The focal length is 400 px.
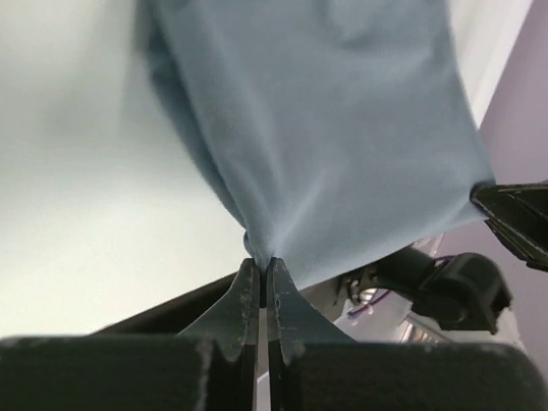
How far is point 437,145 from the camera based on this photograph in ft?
0.949

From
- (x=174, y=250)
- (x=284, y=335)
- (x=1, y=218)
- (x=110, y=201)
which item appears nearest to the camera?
(x=284, y=335)

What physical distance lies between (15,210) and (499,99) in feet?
2.361

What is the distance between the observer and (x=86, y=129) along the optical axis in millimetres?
161

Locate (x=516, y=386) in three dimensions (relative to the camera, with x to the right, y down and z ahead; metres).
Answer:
(0.019, 0.014, 0.030)

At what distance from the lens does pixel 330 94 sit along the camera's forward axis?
0.854 feet

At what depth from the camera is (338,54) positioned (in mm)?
261

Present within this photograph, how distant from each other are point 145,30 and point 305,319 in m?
0.138

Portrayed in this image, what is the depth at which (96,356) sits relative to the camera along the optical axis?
3.1 centimetres

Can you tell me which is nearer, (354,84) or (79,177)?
(79,177)

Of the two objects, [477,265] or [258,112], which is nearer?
[258,112]

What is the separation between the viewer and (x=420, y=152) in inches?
11.04

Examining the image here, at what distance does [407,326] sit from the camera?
2.863 ft

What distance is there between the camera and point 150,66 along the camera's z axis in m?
0.171

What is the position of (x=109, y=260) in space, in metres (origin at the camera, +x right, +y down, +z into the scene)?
(-0.087, 0.029, 0.205)

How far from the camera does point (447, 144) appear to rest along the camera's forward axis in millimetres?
294

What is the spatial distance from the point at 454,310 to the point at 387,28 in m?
0.305

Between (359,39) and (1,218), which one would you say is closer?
(1,218)

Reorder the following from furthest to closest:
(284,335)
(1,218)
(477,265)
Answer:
(477,265)
(1,218)
(284,335)

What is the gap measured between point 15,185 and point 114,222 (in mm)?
53

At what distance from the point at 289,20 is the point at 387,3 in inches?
3.85

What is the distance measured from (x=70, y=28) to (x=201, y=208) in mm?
122

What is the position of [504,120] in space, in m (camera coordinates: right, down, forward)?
(0.386, -0.142, 0.665)
